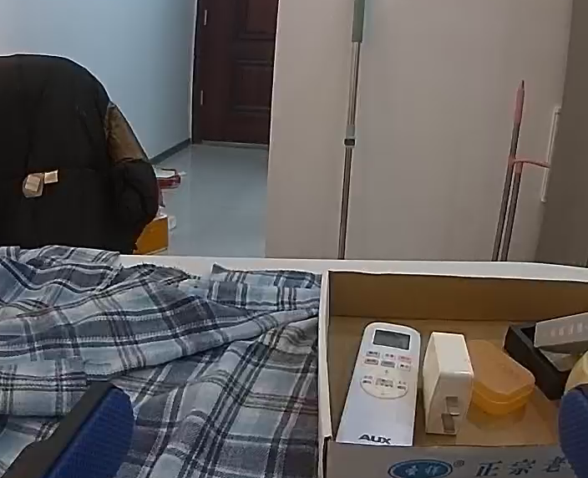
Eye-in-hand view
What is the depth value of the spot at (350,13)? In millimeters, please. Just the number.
1507
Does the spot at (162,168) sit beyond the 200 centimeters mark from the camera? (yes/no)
yes
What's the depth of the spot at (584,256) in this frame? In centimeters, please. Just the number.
121.1
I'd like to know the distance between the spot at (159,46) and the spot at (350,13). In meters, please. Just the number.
2.482
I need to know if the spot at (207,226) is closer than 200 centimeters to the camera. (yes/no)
no
